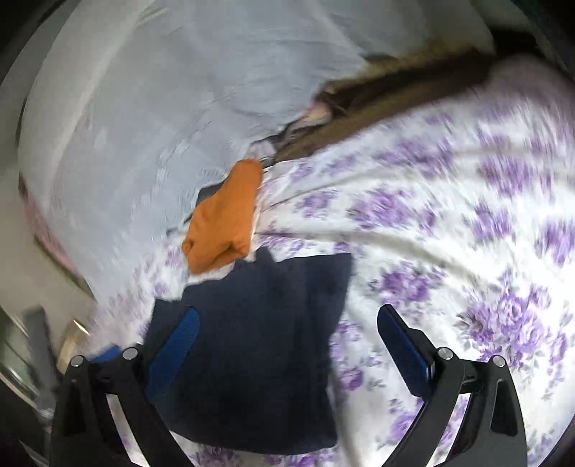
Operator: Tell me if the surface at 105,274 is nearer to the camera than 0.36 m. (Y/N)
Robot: N
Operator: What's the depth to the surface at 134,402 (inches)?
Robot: Its depth is about 1.6 in.
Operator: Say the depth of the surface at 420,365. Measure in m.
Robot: I'd estimate 0.064 m.
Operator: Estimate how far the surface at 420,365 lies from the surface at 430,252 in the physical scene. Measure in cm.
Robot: Approximately 12.3 cm.
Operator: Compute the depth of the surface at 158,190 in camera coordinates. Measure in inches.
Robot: I'd estimate 23.9 in.
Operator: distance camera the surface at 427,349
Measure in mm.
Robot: Maybe 69 mm.
